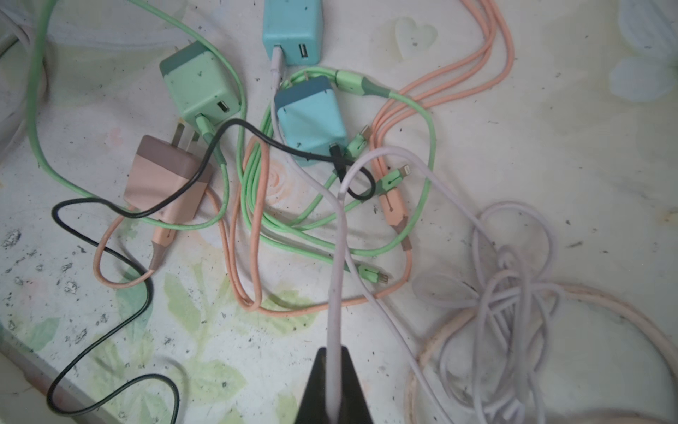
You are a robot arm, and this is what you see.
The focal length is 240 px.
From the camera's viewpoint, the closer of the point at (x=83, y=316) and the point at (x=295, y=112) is the point at (x=295, y=112).
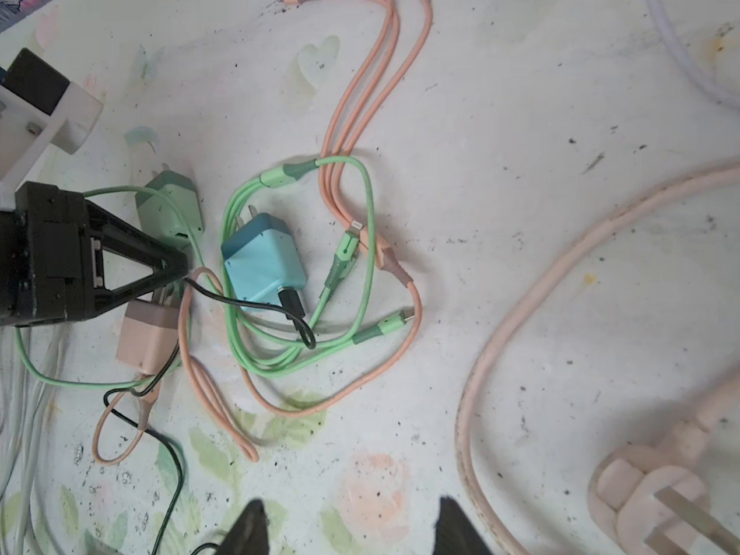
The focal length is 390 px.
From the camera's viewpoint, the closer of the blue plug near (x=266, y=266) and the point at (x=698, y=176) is the point at (x=698, y=176).
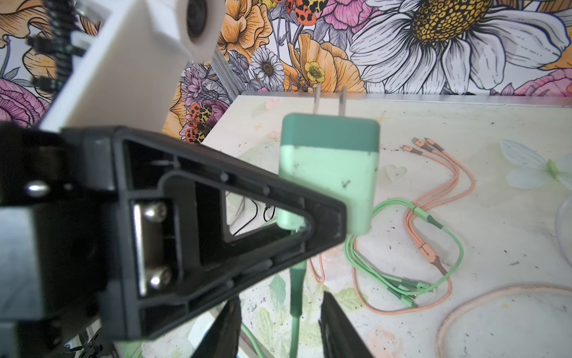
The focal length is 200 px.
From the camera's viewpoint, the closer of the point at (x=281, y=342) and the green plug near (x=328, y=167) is the green plug near (x=328, y=167).
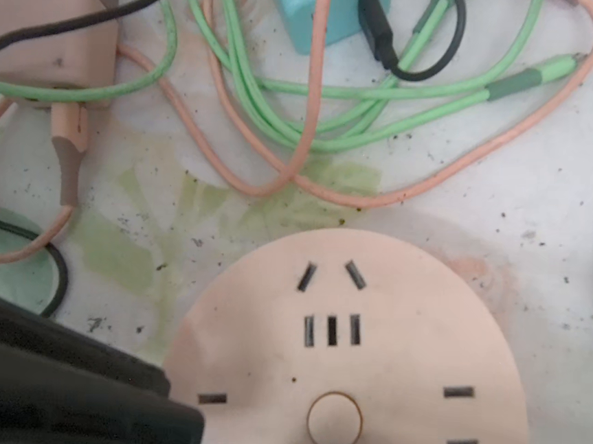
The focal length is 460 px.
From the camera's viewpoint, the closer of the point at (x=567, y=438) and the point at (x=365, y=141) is the point at (x=567, y=438).
